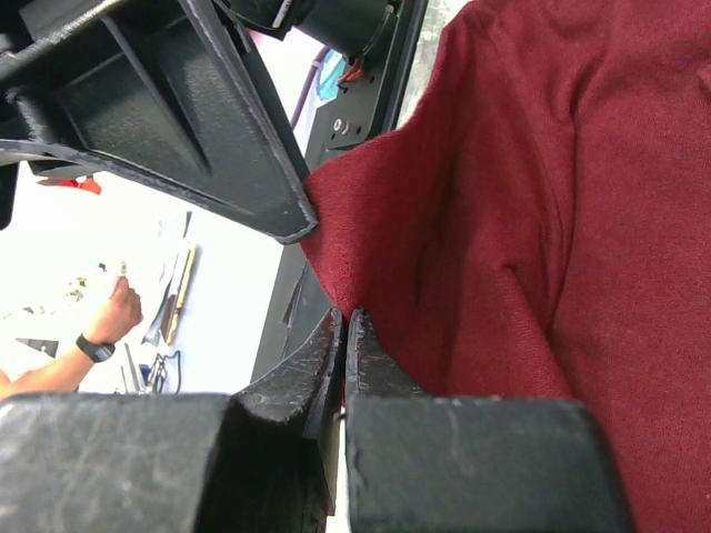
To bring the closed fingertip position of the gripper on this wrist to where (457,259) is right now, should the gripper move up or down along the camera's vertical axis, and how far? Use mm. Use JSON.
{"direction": "up", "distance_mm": 21}

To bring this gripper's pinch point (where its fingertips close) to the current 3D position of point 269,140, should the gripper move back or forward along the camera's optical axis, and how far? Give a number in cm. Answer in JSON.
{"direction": "back", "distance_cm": 1.9}

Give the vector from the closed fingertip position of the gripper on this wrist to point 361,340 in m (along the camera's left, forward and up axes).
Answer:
(-0.005, -0.038, -0.001)

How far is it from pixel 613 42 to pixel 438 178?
90 mm

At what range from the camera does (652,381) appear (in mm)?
143

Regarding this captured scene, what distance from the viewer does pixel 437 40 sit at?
0.950 feet

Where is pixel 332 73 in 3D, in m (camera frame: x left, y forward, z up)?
(0.029, 0.395, 0.173)

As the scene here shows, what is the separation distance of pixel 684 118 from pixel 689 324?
0.241 feet

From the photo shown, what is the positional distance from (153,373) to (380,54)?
649 mm

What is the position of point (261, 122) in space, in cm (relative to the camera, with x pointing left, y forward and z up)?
(3.0, 12.9, 4.2)

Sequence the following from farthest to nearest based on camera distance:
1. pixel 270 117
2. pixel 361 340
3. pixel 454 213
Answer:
1. pixel 454 213
2. pixel 270 117
3. pixel 361 340

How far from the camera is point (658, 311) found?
14.7 centimetres

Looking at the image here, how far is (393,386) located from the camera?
8.2 centimetres

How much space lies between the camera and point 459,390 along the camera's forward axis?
0.181m

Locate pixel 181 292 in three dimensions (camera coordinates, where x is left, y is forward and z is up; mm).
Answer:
(296, 707, -46)

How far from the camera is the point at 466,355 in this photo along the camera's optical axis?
0.182m

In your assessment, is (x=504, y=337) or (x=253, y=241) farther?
(x=253, y=241)

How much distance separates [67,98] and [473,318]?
164mm

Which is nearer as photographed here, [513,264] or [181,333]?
[513,264]

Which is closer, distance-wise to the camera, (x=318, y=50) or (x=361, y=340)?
(x=361, y=340)

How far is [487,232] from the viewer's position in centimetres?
18.8

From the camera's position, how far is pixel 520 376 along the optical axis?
16.3cm

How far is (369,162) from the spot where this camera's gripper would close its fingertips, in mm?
55

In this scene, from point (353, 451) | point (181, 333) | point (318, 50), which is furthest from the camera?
point (181, 333)

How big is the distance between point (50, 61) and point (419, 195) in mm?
133

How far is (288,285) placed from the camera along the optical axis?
379 millimetres

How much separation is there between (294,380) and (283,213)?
64mm
